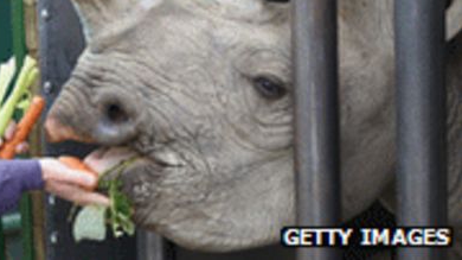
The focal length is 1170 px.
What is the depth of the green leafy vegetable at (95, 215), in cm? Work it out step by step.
Edge pixels: (122, 161), (122, 236)
Physical span ≈ 15.8 cm
Span in pixels = 236 − 161 = 75 px
Depth = focal length × physical span / span in pixels = 1170 × 15.8 / 75 = 246.5 cm
